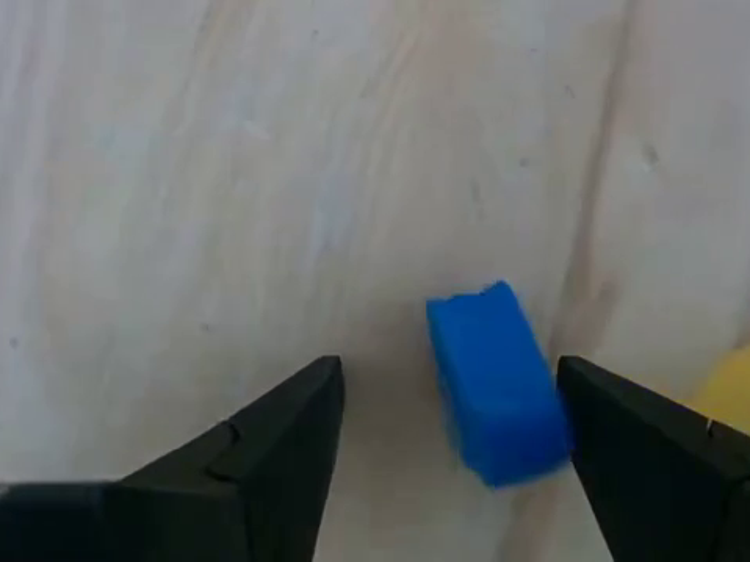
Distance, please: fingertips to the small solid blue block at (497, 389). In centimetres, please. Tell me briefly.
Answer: About 2cm.
